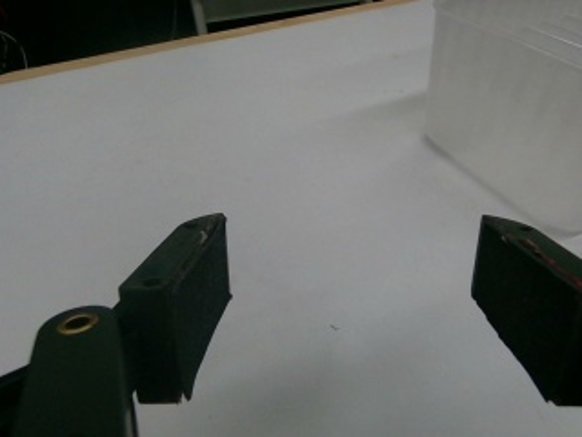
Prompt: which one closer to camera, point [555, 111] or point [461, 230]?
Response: It looks like point [555, 111] is nearer.

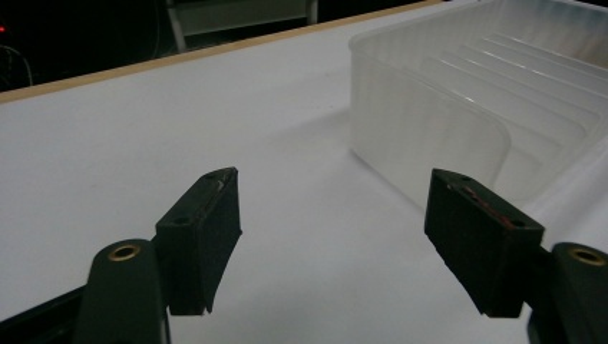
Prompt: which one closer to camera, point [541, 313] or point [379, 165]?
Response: It looks like point [541, 313] is nearer.

